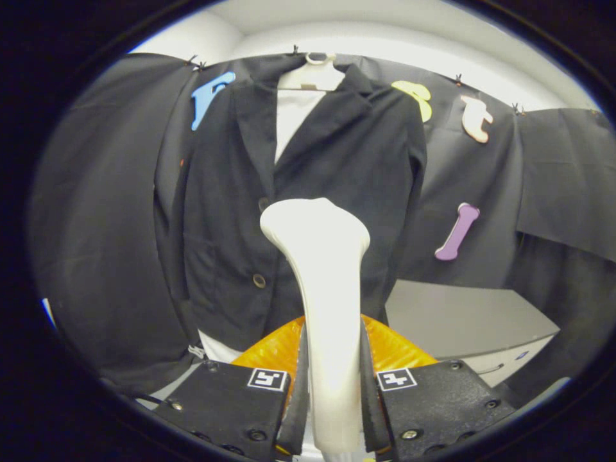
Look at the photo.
the garment steamer @ column 325, row 308 range from camera ... 4.6 in.
Distance (point column 335, row 360, the garment steamer @ column 325, row 308) ... 1.5 in.
measured depth of point column 249, row 192 ... 11.1 in.
point column 440, row 178–point column 311, row 87 distance ... 23.7 in.
Euclidean point column 224, row 345–point column 249, row 192 ... 13.4 in.
true distance point column 389, row 302 to point column 359, row 133 ... 14.3 in.
